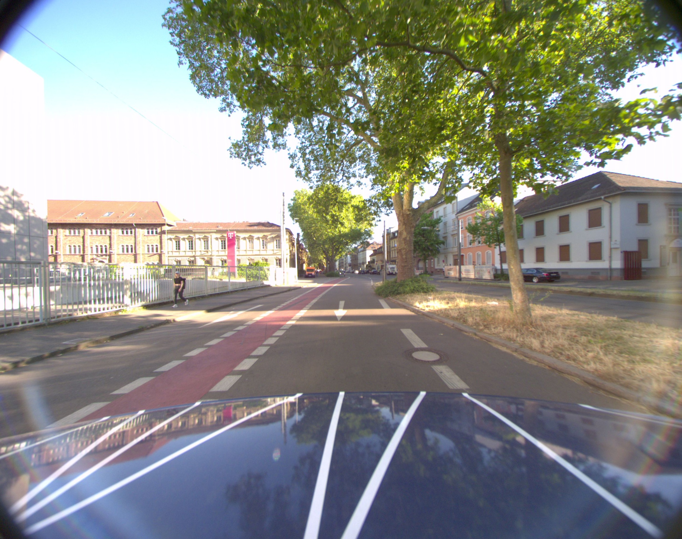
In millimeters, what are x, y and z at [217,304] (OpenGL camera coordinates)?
(-6655, -1728, -12775)

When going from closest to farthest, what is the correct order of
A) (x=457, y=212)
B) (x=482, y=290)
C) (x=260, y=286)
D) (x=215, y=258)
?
1. (x=482, y=290)
2. (x=260, y=286)
3. (x=457, y=212)
4. (x=215, y=258)

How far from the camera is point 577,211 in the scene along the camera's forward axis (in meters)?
24.9

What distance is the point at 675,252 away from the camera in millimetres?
22494

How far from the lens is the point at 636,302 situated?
10.3 meters

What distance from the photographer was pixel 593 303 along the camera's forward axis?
34.9 ft

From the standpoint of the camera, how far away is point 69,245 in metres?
45.9

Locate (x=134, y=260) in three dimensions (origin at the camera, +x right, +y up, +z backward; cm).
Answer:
(-4102, 234, -4721)

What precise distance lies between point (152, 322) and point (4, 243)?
27066mm

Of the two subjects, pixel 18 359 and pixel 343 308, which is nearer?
pixel 18 359

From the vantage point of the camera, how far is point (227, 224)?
52.0 m

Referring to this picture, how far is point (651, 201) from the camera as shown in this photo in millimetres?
21833

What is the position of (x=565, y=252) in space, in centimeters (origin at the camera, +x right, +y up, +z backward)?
(2443, 216, -2619)

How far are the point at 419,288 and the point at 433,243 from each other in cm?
3682

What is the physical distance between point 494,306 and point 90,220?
6654cm

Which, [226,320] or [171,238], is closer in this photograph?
[226,320]

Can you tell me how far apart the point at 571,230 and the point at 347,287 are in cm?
2471

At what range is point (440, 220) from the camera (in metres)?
48.7

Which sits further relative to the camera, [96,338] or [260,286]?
[260,286]

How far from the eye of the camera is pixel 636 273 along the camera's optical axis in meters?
21.6

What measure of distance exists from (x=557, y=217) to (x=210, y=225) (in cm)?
5765

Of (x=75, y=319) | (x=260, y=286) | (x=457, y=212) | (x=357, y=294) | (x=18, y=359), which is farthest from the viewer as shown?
(x=457, y=212)

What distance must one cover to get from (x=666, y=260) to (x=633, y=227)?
480cm
